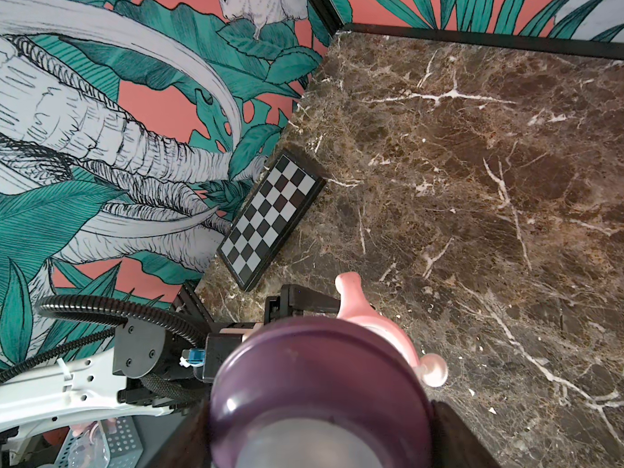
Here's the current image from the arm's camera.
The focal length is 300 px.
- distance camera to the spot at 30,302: 604 millimeters.
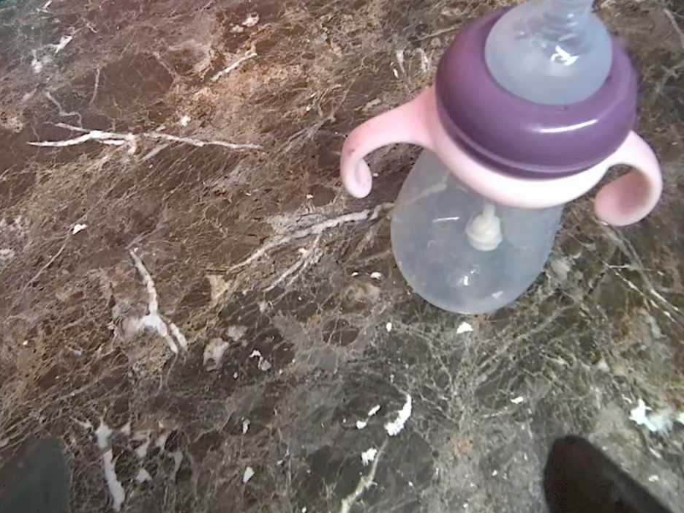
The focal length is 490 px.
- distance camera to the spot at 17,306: 282 millimeters.
